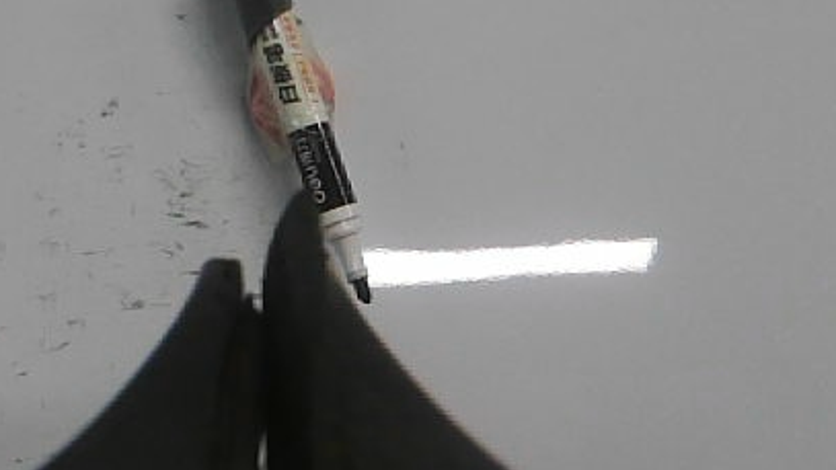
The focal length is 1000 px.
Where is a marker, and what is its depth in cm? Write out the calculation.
Pixel: (290, 85)
Opposite edges: (251, 114), (333, 95)
Span in the image = √((333 - 251)² + (114 - 95)²) = 84 px
Physical span ≈ 2.8 cm
Depth = focal length × physical span / span in the image = 1000 × 2.8 / 84 = 33.3 cm
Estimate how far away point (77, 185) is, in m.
0.342
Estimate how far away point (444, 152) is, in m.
0.345
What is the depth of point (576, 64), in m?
0.352
